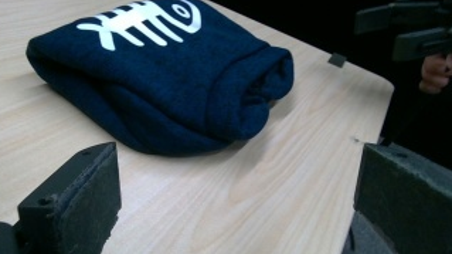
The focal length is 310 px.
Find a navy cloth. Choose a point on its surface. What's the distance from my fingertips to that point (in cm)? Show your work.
Where the fingertips would meet: at (237, 161), depth ≈ 11.4 cm
Navy cloth: at (166, 73), depth ≈ 22.2 cm
Forward = object depth - fingertip depth = 22.2 - 11.4 = 10.8 cm
Right of the fingertips ≈ -4.2 cm
Down from the fingertips ≈ -5.6 cm
Total distance = √(forward² + right² + down²) = √(10.8² + (-4.2)² + (-5.6)²) = 12.9 cm
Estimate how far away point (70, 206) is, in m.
0.066
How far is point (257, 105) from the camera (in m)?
0.247
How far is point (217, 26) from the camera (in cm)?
31.8
